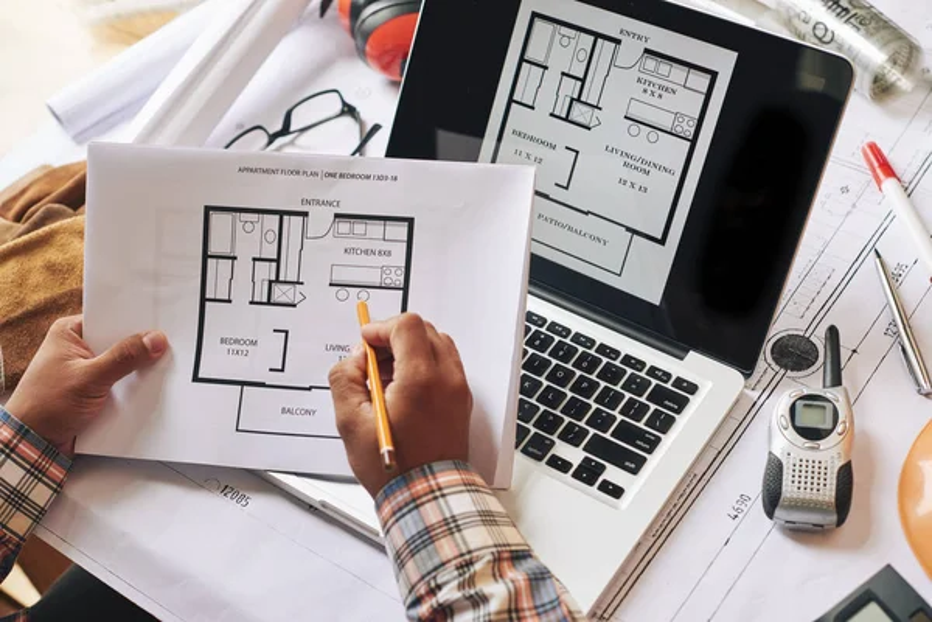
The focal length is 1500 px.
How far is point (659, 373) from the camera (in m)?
1.01
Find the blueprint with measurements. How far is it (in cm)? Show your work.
Pixel: (292, 293)
Edge pixels: (84, 311), (525, 274)
Span in the image = √((525 − 84)² + (311 − 274)²) = 443 px
Actual span ≈ 29.0 cm
Depth = focal length × actual span ÷ span in the image = 1500 × 29.0 ÷ 443 = 98.2 cm
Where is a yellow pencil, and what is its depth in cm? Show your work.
Pixel: (376, 395)
Edge pixels: (361, 300), (390, 470)
Span in the image = √((390 − 361)² + (470 − 300)²) = 172 px
Actual span ≈ 10.1 cm
Depth = focal length × actual span ÷ span in the image = 1500 × 10.1 ÷ 172 = 88.1 cm
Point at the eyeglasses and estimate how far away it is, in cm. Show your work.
Pixel: (306, 122)
Edge pixels: (224, 148), (379, 125)
Span in the image = √((379 − 224)² + (148 − 125)²) = 157 px
Actual span ≈ 12.9 cm
Depth = focal length × actual span ÷ span in the image = 1500 × 12.9 ÷ 157 = 123.2 cm
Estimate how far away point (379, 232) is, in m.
0.98
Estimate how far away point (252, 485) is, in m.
0.98
